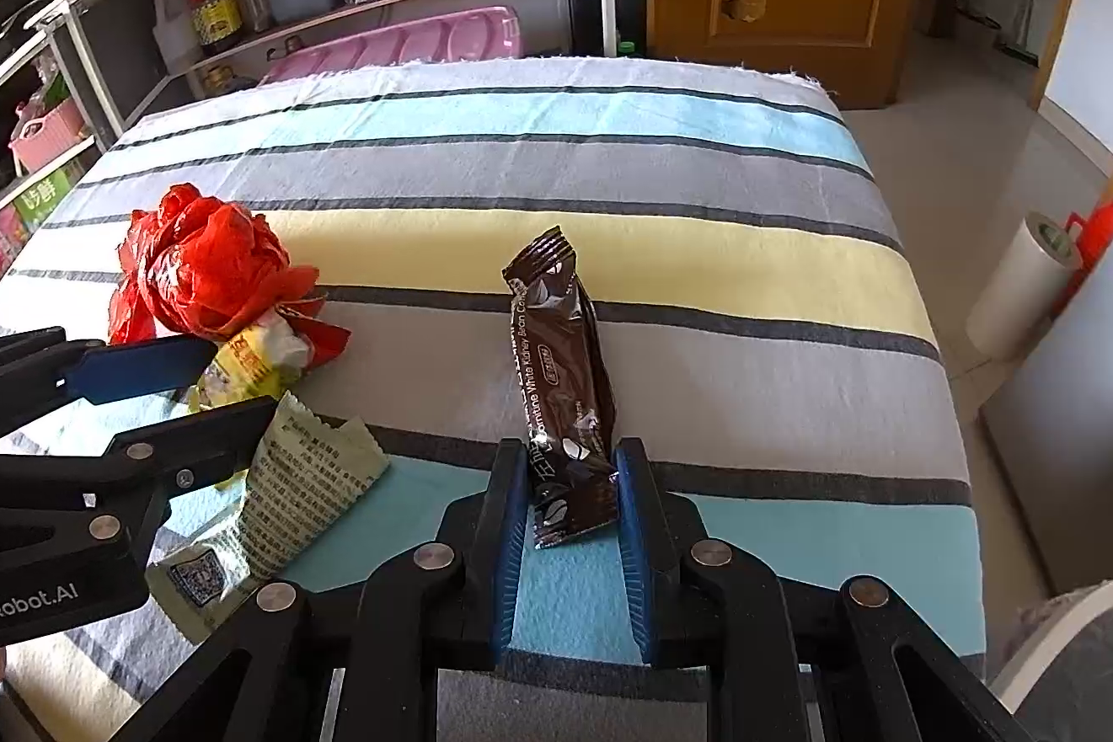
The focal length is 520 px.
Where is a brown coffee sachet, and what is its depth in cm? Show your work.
Position in the image: (561, 375)
Opposite edges: (522, 390), (608, 380)
Span in pixels = sqrt((608 - 522)^2 + (390 - 380)^2) = 87 px
Real span: about 2.3 cm
Distance = focal length * real span / span in pixels = 520 * 2.3 / 87 = 13.7 cm
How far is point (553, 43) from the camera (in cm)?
117.9
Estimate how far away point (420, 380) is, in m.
0.149
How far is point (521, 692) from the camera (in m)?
0.094
